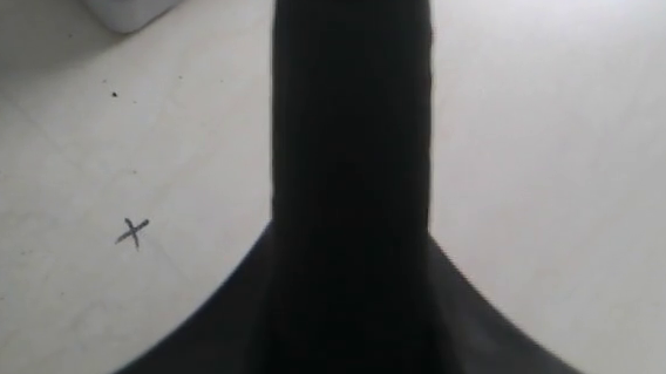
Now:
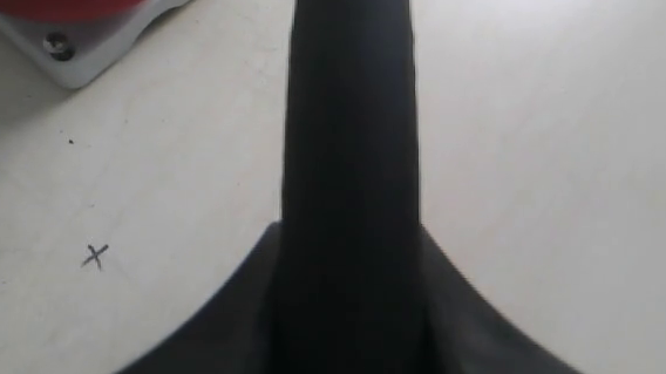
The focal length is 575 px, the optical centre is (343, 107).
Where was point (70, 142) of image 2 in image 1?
[114, 95]
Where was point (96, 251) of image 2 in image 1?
[134, 226]
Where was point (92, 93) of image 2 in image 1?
[143, 40]
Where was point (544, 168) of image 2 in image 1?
[648, 181]
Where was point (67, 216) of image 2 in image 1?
[104, 181]
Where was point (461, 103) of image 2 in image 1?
[559, 96]
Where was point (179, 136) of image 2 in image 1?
[238, 101]
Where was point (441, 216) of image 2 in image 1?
[528, 225]
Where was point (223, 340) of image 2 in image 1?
on the gripper
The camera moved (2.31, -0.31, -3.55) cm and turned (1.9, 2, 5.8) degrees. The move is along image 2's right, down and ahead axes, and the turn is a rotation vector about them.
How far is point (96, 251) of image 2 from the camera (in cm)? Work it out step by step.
Match in image 1: (134, 226)
Lens distortion: small
Corrected for the turn = (134, 226) rotated by (-1.9, -2, -5.8) degrees = (124, 270)
Parallax in x = 124 - 96 = 28 px
Pixels from centre = 124 - 343 = -219 px
Depth = (focal length · move right - pixels from centre · move ahead) / parallax = (575 · 2.31 - (-219) · (-3.55)) / 28 = (1328.25 - 777.45) / 28 = 550.8 / 28 = 19.7 cm
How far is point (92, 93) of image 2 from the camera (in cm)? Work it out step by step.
Match in image 1: (143, 40)
Lens distortion: small
Corrected for the turn = (143, 40) rotated by (-1.9, -2, -5.8) degrees = (116, 80)
Parallax in x = 116 - 92 = 24 px
Pixels from centre = 116 - 343 = -227 px
Depth = (focal length · move right - pixels from centre · move ahead) / parallax = (575 · 2.31 - (-227) · (-3.55)) / 24 = (1328.25 - 805.85) / 24 = 522.4 / 24 = 21.8 cm
